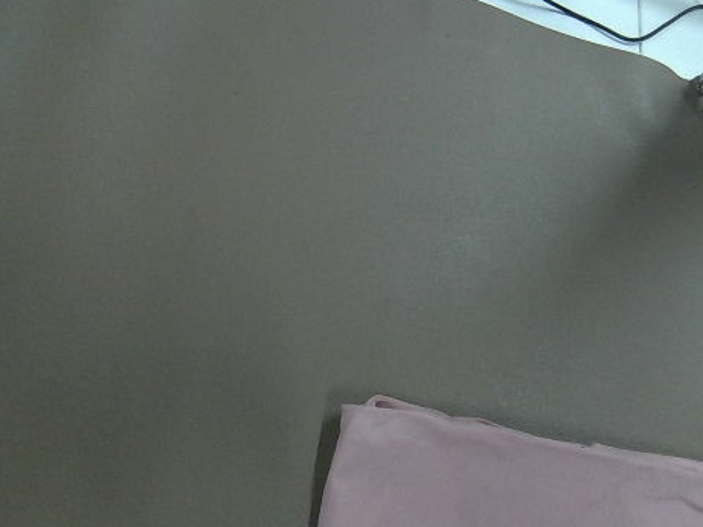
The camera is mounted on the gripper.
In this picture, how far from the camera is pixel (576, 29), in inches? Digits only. 22.7
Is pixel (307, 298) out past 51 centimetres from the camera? No
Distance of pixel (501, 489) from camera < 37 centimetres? Yes
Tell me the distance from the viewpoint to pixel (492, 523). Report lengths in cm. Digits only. 26.6
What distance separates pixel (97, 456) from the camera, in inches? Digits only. 9.4
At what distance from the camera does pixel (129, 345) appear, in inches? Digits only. 10.2
